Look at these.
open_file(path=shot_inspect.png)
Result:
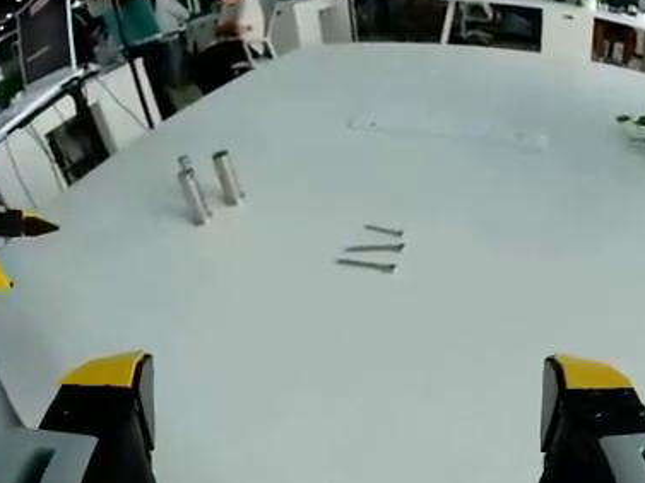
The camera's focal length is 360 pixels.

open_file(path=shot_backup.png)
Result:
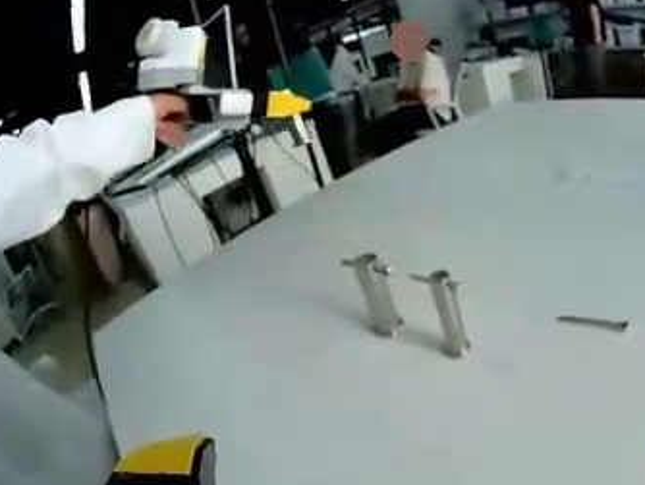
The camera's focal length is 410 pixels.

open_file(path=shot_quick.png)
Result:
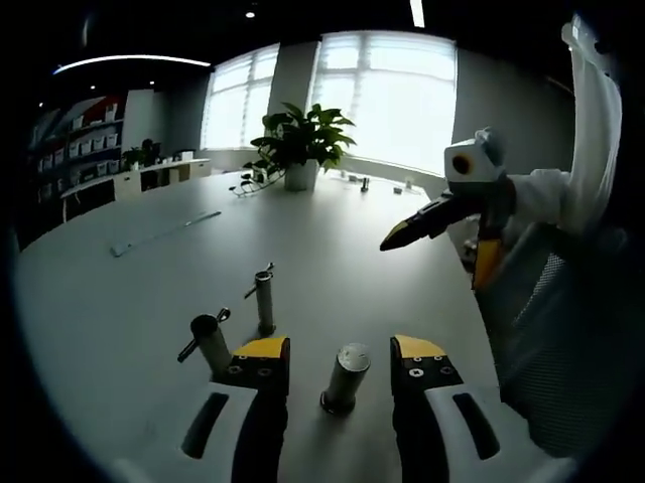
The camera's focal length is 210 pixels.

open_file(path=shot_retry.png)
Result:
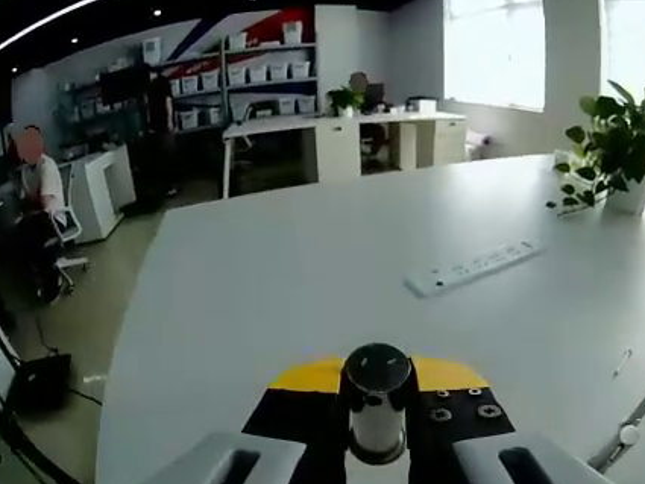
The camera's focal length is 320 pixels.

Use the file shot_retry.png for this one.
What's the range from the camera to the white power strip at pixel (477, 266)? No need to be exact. About 49 centimeters
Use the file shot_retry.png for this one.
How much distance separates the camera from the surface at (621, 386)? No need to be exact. About 22 centimeters
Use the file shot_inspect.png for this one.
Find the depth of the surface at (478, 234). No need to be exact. About 32 centimeters
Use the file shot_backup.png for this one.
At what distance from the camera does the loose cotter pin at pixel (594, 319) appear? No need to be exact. About 23 centimeters
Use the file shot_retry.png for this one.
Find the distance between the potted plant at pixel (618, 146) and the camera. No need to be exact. About 51 centimeters
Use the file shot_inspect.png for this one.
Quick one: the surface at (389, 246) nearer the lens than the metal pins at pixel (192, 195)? Yes
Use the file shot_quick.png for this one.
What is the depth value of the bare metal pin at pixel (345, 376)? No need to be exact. About 10 centimeters
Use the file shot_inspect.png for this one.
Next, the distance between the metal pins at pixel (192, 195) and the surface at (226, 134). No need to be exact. About 25 centimeters
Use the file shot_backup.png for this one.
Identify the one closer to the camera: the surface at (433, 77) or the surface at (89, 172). The surface at (89, 172)
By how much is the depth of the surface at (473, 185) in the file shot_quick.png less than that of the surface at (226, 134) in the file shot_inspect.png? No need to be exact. 39 centimeters
